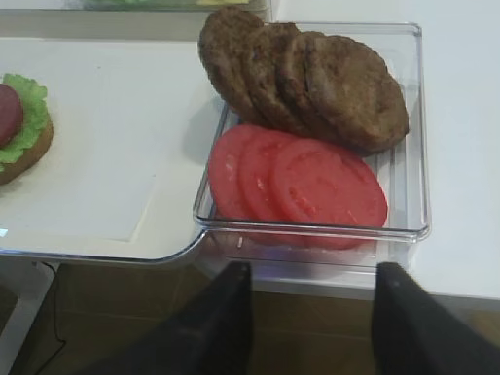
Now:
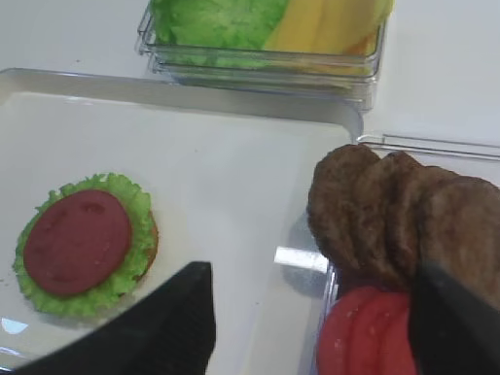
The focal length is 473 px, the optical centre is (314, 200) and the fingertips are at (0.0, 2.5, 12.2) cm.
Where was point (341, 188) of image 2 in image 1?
[233, 35]
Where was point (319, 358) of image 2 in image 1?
[210, 175]
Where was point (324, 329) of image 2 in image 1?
[215, 151]
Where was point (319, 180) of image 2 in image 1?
[210, 20]
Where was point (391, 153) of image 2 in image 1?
[281, 23]
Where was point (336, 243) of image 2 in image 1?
[226, 72]
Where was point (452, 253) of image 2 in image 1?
[336, 83]
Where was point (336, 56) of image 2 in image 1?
out of view
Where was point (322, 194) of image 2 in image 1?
[212, 29]
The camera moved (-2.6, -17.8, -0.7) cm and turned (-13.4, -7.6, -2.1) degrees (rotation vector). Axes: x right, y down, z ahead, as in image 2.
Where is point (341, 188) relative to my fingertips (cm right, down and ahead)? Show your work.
Same point in image 1: (233, 35)
Lens distortion: small
With the camera's turn undone = (233, 35) rotated by (13.4, 7.6, 2.1) degrees = (300, -102)
Disparity in y = -102 - 188 = -290 px
Pixels from centre = -102 - 200 = -302 px
Depth = (focal length * move down - pixels from centre * move ahead) / disparity = (473 * (-17.8) - (-302) * (-0.7)) / (-290) = (-8419.4 - 211.4) / (-290) = -8630.8 / (-290) = 29.8 cm
Right of the camera = (x - centre x) * depth / focal length = (341 - 314) * 29.8 / 473 = 1.7 cm
Down from the camera = (y - centre y) * depth / focal length = (188 - 200) * 29.8 / 473 = -0.8 cm
From the fingertips = (right, down, depth) - fingertips = (1.7, -0.8, 29.8) - (0.0, 2.5, 12.2) = (1.7, -3.3, 17.6) cm
If I closed now, would that point be between the fingertips? no
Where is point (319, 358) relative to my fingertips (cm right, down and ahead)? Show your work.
Same point in image 1: (210, 175)
Lens distortion: small
With the camera's turn undone = (210, 175) rotated by (13.4, 7.6, 2.1) degrees = (275, 59)
Disparity in y = 59 - 358 = -299 px
Pixels from centre = 59 - 200 = -141 px
Depth = (focal length * move down - pixels from centre * move ahead) / disparity = (473 * (-17.8) - (-141) * (-0.7)) / (-299) = (-8419.4 - 98.7) / (-299) = -8518.1 / (-299) = 28.5 cm
Right of the camera = (x - centre x) * depth / focal length = (319 - 314) * 28.5 / 473 = 0.3 cm
Down from the camera = (y - centre y) * depth / focal length = (358 - 200) * 28.5 / 473 = 9.5 cm
From the fingertips = (right, down, depth) - fingertips = (0.3, 9.5, 28.5) - (0.0, 2.5, 12.2) = (0.3, 7.0, 16.3) cm
If I closed now, would that point be between the fingertips? no
